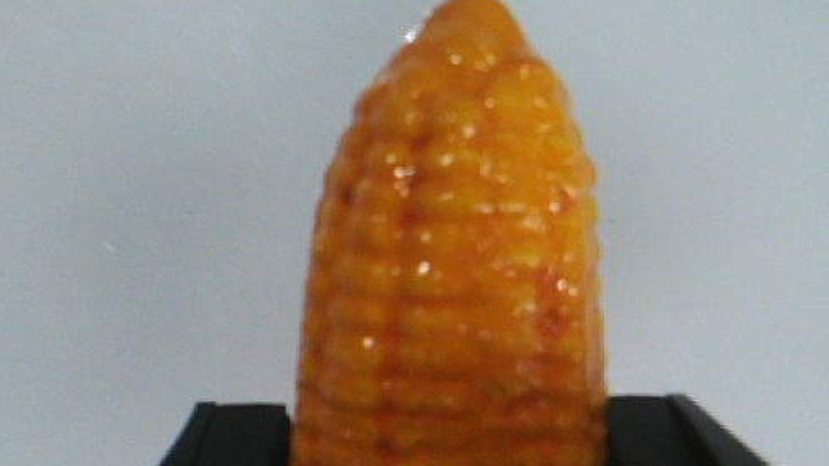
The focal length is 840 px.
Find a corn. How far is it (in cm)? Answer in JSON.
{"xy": [446, 461], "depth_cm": 9.0}
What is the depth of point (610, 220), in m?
0.223
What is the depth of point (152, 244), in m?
0.228
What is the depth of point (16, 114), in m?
0.230
